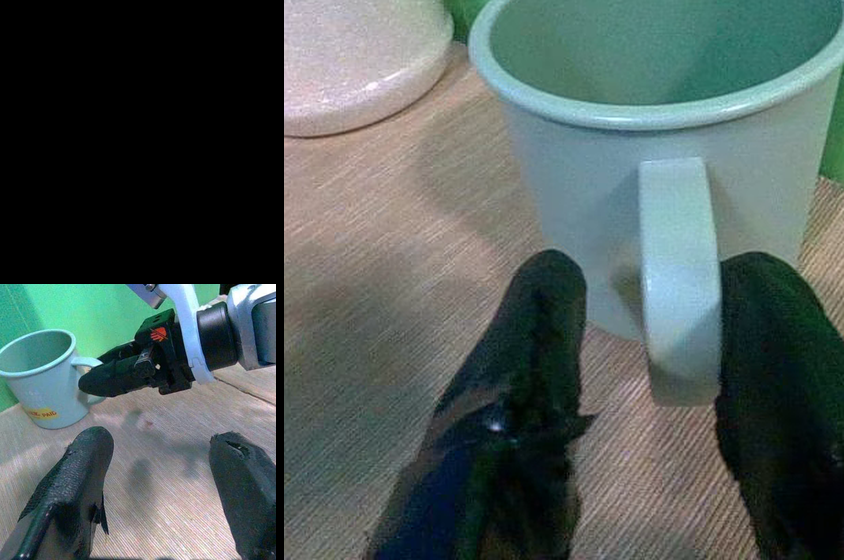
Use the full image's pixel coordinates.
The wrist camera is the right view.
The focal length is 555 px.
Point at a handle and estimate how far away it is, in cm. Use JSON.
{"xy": [679, 274], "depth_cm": 8.7}
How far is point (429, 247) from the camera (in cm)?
19.8
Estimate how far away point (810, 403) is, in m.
0.06
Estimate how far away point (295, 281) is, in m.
0.20
